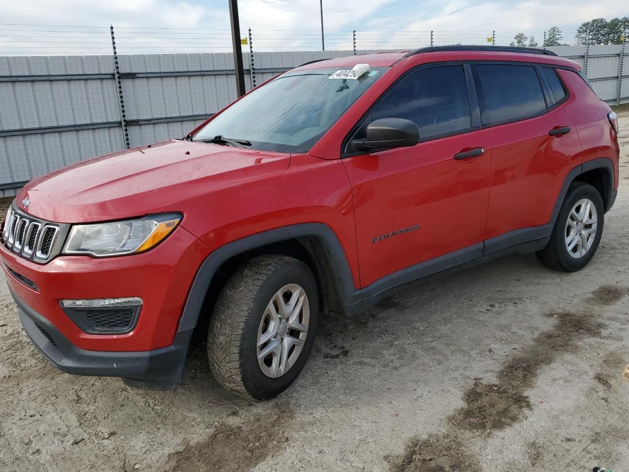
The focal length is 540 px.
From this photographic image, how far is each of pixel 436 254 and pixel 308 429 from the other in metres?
1.36

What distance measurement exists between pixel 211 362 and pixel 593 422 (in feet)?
5.96

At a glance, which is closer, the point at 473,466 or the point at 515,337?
the point at 473,466

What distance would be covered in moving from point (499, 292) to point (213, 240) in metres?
2.57

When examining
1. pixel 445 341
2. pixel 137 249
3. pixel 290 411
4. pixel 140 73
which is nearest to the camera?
pixel 137 249

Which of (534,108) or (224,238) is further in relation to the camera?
(534,108)

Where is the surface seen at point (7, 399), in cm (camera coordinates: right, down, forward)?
(-167, 89, 292)

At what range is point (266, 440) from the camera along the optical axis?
98.8 inches

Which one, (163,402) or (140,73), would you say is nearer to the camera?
(163,402)

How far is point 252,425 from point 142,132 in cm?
931

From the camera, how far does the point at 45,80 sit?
956cm

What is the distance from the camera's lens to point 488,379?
291 cm

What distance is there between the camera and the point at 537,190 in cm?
385

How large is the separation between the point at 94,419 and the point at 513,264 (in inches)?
138

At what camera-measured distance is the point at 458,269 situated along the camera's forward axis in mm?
3507

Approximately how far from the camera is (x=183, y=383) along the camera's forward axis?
3013mm

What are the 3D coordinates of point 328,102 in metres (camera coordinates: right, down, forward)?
(0.08, -0.79, 3.15)

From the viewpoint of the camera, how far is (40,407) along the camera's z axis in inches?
112

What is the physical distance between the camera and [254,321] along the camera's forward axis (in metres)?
2.52

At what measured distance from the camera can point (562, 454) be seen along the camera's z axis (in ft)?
7.60

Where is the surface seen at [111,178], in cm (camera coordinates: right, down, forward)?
(-99, -28, 260)

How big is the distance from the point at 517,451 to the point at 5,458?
2293 millimetres

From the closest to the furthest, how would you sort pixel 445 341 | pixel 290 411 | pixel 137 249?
pixel 137 249 → pixel 290 411 → pixel 445 341
